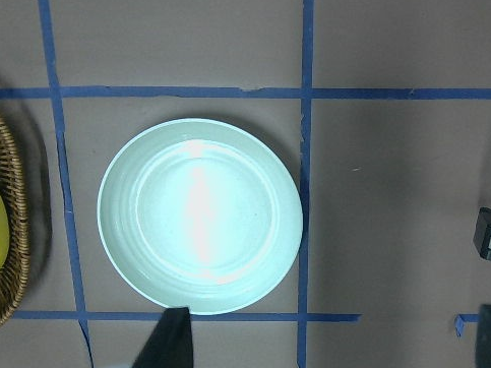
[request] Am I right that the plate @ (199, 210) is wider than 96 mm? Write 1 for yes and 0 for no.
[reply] 1
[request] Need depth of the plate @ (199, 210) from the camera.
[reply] approximately 47.4 cm
